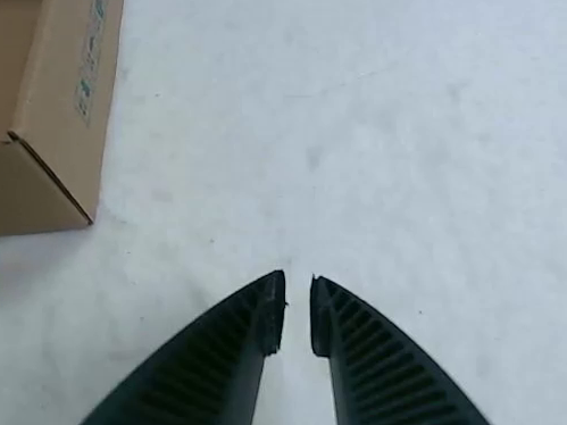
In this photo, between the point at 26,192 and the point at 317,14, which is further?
the point at 317,14

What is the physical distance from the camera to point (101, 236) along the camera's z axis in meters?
0.201

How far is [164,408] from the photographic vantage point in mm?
90

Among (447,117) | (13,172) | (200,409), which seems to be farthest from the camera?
(447,117)

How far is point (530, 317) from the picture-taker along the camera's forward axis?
171mm

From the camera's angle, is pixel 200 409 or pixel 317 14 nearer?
pixel 200 409

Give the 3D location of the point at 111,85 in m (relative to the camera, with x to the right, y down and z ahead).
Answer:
(-0.077, -0.057, 0.237)

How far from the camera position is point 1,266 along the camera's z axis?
0.649 ft

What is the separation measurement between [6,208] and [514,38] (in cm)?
22.0

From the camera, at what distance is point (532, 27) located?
0.775 ft

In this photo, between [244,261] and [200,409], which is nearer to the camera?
[200,409]

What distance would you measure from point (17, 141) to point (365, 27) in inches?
6.32

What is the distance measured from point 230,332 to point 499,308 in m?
0.105

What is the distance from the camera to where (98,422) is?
0.086m

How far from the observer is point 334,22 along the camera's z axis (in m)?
0.246

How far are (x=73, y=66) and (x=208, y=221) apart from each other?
2.89 inches

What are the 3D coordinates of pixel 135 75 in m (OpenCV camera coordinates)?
(-0.067, -0.062, 0.241)

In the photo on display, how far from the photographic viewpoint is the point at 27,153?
15.5 centimetres

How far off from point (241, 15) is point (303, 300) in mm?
147

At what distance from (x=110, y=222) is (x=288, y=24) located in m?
0.123

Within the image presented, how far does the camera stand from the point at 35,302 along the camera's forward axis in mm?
188

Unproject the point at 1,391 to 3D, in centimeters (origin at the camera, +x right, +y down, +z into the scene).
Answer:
(-9.3, 6.0, 17.4)

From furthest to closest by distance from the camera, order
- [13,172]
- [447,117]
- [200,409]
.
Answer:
[447,117]
[13,172]
[200,409]
